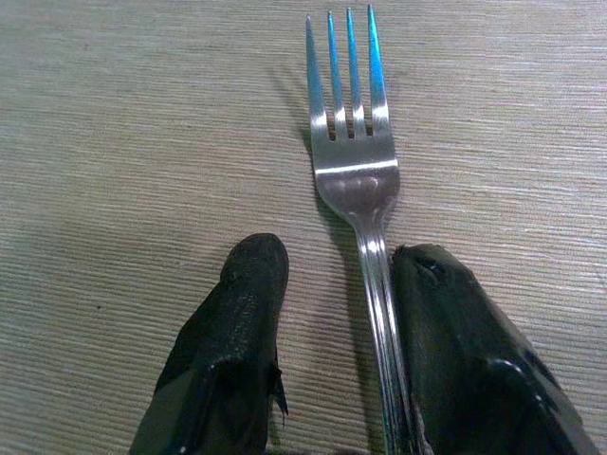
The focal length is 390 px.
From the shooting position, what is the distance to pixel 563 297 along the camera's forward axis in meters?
0.099

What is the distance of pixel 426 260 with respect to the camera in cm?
8.4

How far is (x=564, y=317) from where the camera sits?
97 mm

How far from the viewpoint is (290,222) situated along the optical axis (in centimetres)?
11.7

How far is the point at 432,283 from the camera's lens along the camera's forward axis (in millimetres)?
79

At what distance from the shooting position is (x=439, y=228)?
112 millimetres

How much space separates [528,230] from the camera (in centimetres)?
10.8
